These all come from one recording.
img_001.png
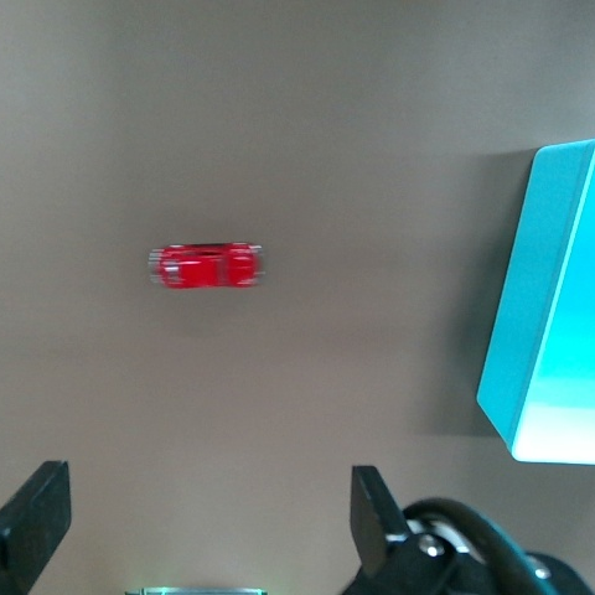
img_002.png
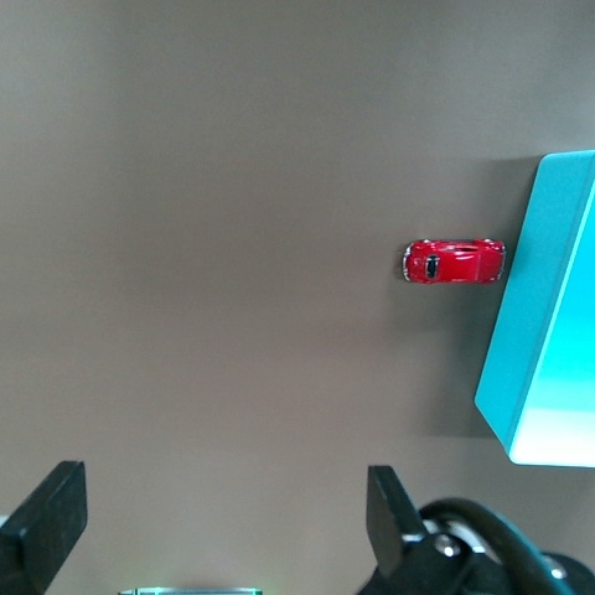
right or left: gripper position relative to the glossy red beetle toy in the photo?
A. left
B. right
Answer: A
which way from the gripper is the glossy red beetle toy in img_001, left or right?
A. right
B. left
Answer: B
